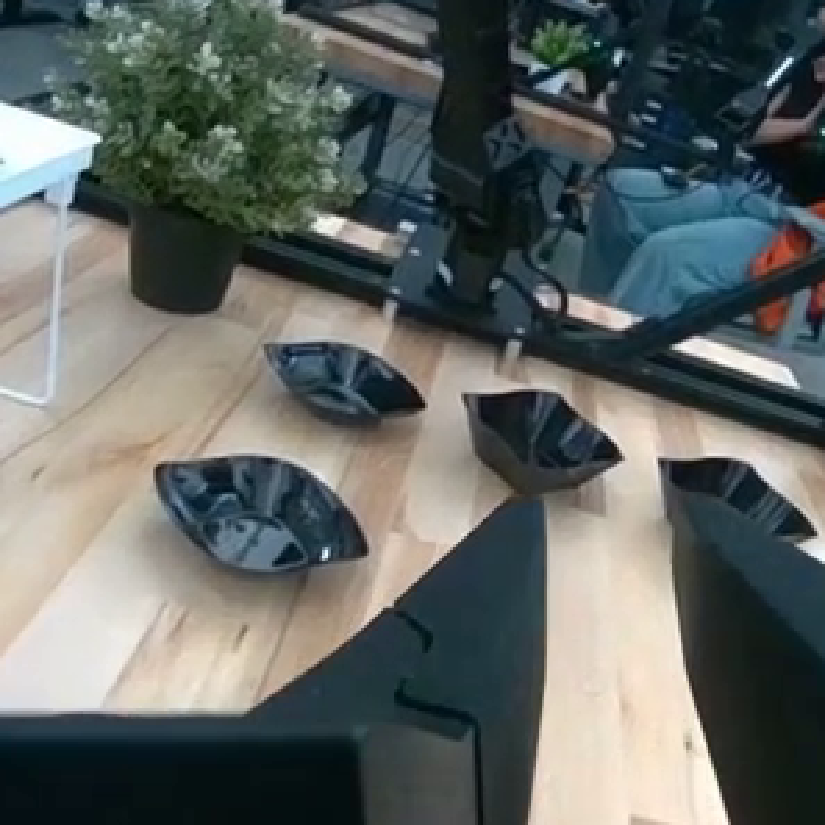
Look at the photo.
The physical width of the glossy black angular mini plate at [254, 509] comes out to 3.4 in.
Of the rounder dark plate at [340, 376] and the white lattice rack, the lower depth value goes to the white lattice rack.
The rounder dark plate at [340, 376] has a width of 3.3 in.
